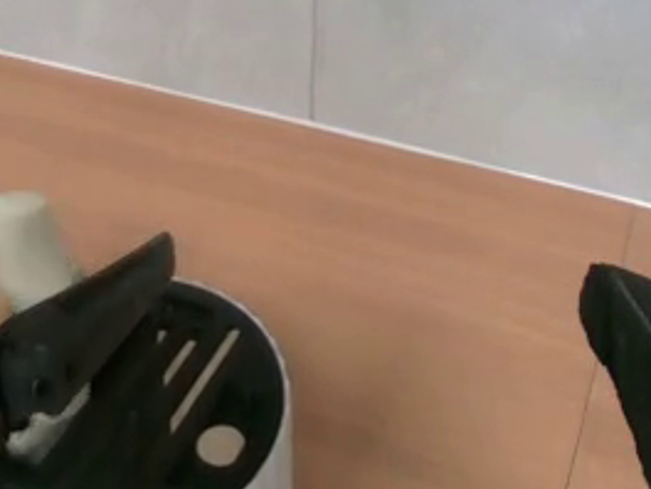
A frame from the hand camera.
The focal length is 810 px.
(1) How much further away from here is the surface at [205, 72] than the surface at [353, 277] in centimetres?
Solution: Depth difference is 12.9 cm.
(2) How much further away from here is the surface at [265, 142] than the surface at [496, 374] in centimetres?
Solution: Depth difference is 17.8 cm.
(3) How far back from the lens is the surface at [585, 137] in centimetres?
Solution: 72.9 cm.
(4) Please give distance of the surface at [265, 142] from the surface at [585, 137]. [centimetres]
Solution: Straight line: 29.5 cm.
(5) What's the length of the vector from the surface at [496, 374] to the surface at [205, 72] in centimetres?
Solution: Close to 42.6 cm.
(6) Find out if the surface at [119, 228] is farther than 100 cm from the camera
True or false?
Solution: false
